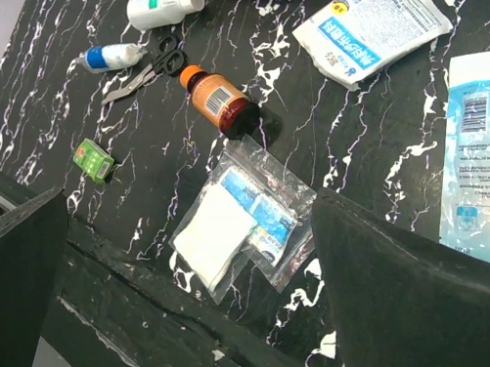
To come in line with the gripper, the scissors have to travel across the image to the right.
Looking at the image, the small green packet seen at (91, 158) is positioned relative to the scissors in this vertical direction: down.
The horizontal direction the small green packet must move in the image to reach the orange-capped bottle is right.
